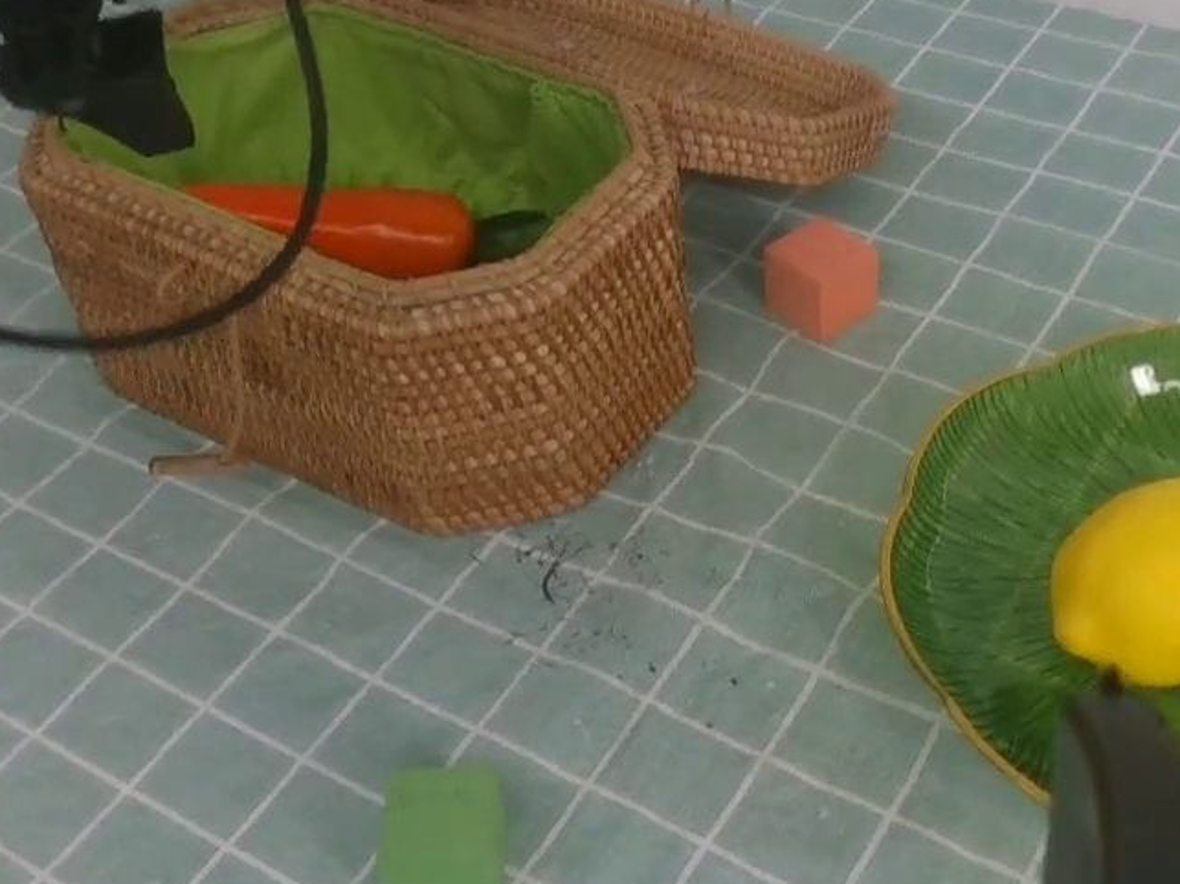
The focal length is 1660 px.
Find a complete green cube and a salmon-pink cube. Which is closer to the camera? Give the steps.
Complete green cube: at (445, 802), depth ~ 53.9 cm
Salmon-pink cube: at (821, 266), depth ~ 72.2 cm
Comparison: 53.9 < 72.2
Answer: complete green cube
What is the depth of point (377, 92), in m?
0.747
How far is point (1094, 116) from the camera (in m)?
0.844
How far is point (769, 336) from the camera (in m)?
0.740
